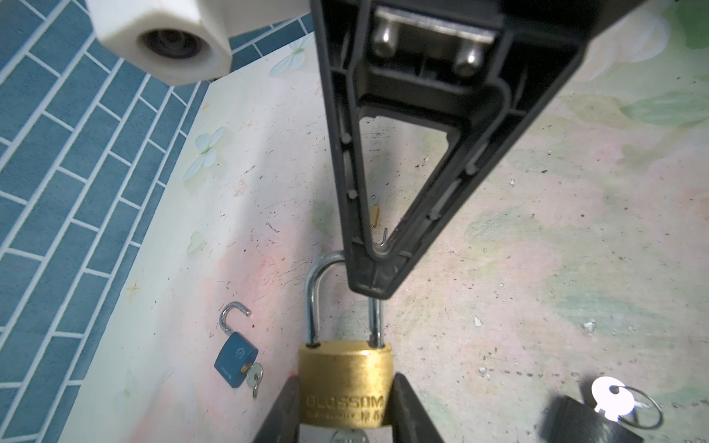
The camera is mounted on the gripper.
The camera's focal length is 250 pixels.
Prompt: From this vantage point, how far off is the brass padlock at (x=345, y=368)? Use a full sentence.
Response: The distance between the lens and the brass padlock at (x=345, y=368) is 3.5 inches.

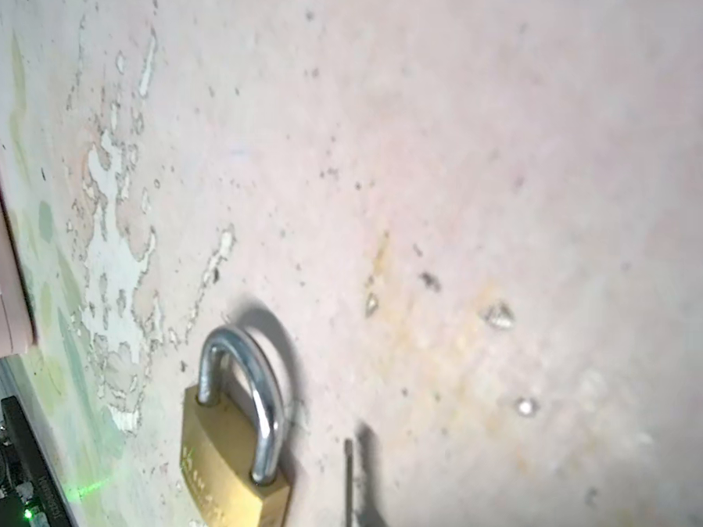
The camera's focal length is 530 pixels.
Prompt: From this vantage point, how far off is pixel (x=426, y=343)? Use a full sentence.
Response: The distance between the lens and pixel (x=426, y=343) is 3.0 inches.

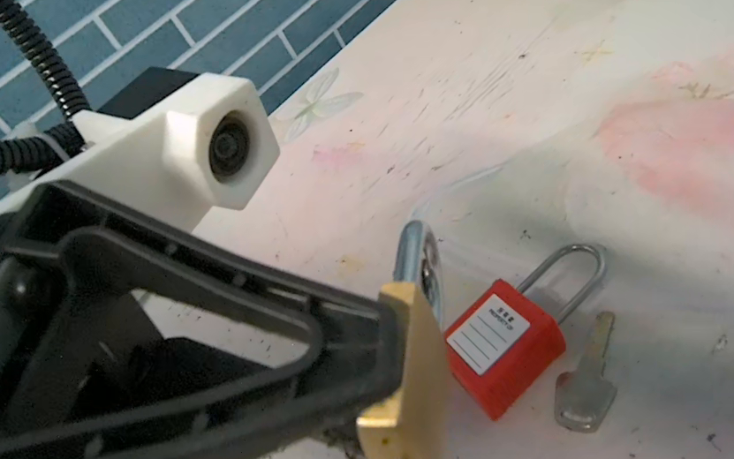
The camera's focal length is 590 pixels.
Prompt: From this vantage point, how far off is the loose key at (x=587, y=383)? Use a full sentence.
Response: The distance between the lens and the loose key at (x=587, y=383) is 9.8 inches.

